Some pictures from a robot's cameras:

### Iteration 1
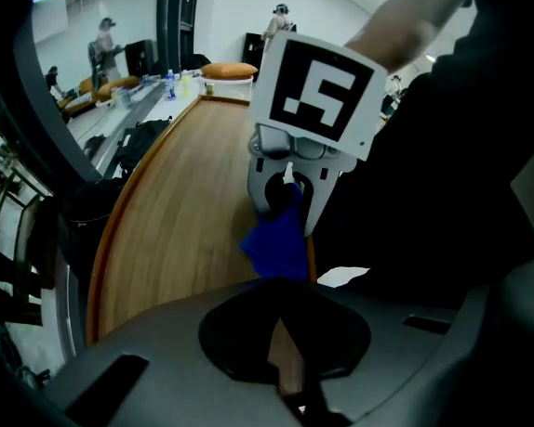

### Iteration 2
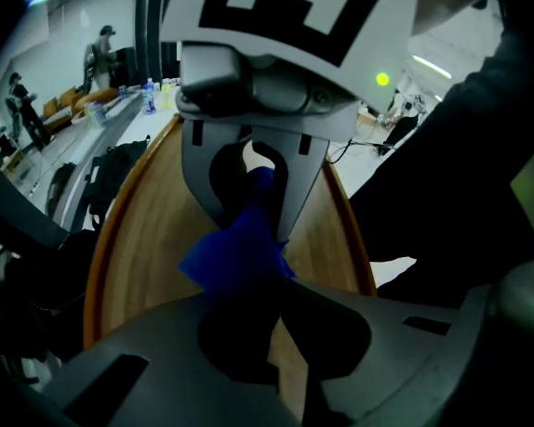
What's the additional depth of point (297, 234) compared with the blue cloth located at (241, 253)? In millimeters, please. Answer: Roughly 72 millimeters
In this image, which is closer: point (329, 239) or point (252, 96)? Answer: Point (252, 96)
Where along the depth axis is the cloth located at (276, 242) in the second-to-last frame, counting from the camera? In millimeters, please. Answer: Roughly 145 millimeters
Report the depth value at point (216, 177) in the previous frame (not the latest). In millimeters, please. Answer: Roughly 227 millimeters
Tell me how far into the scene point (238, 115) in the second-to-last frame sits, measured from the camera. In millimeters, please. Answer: Roughly 327 millimeters
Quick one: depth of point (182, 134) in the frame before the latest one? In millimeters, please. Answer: Roughly 253 millimeters
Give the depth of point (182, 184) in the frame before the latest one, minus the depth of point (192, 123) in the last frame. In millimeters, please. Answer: 119 millimeters
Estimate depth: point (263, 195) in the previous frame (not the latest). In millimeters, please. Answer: Roughly 159 millimeters
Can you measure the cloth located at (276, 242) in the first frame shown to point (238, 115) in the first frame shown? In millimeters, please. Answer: Roughly 355 millimeters
